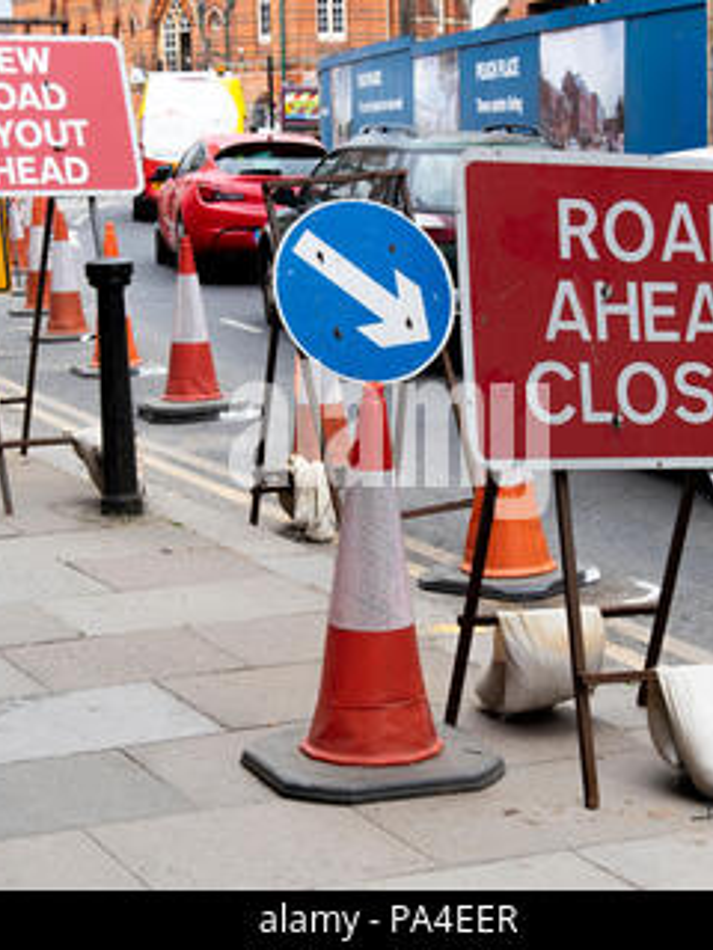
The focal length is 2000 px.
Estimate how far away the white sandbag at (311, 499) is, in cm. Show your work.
Endpoints: (311, 460), (314, 542)
True size ≈ 34.7 cm
Size in the image = √((314 - 311)² + (542 - 460)²) = 82 px
Depth = focal length · true size / size in the image = 2000 · 34.7 / 82 = 846.3 cm
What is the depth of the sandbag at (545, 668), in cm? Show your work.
Endpoints: (488, 662), (603, 662)
True size ≈ 32.1 cm
Size in the image = 603 - 488 = 115 px
Depth = focal length · true size / size in the image = 2000 · 32.1 / 115 = 558.3 cm
